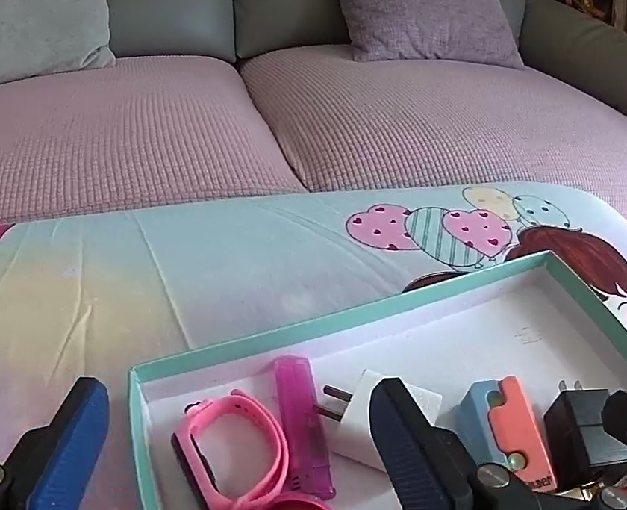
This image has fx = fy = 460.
1. Is the spot at pixel [589, 425] farther from the camera than the spot at pixel [104, 236], or is it the other way around?
spot at pixel [104, 236]
2. Is the spot at pixel [89, 502] farther from the camera than the spot at pixel [175, 67], or is it the other way around?
spot at pixel [175, 67]
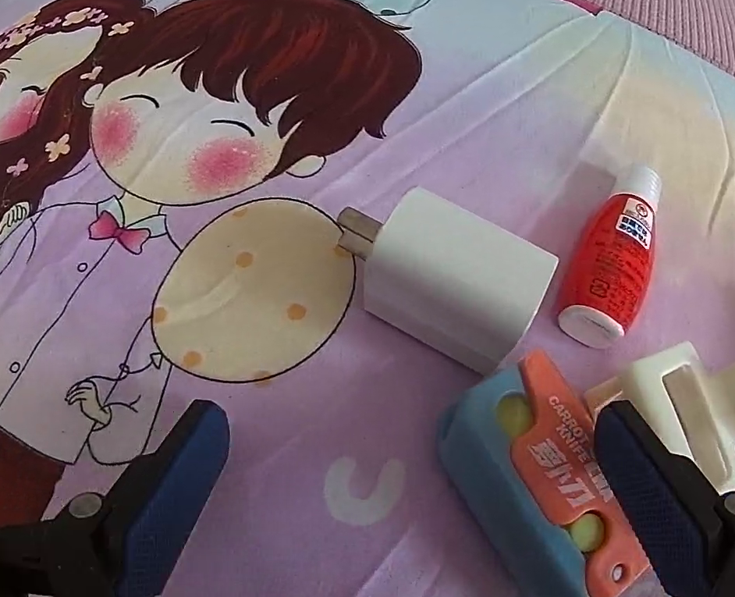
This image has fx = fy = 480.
3. Is the spot at pixel [397, 254] farther from the camera than the spot at pixel [128, 211], or is it the other way around?
spot at pixel [128, 211]
4. Is the spot at pixel [62, 97] farther from the camera than the spot at pixel [374, 415], or is it the other way around?
spot at pixel [62, 97]
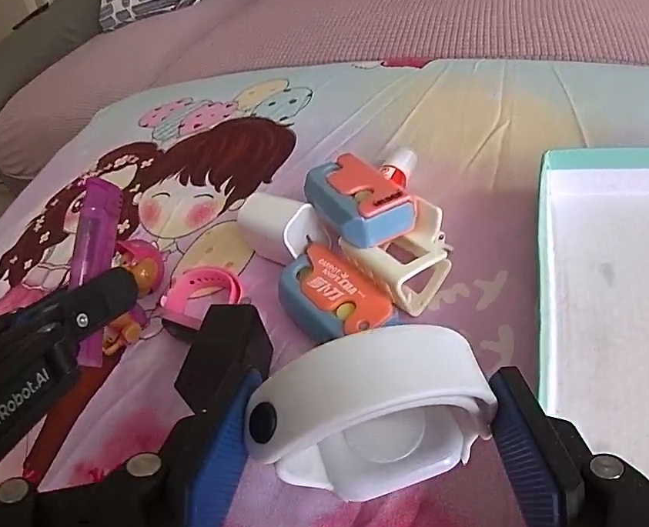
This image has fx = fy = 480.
5. Is the spot at pixel [144, 47] farther from the camera than the spot at pixel [595, 526], or is it the other way around?
spot at pixel [144, 47]
6. Is the spot at pixel [200, 424] farther from the camera than the spot at pixel [286, 357], or is it the other way around?
spot at pixel [286, 357]
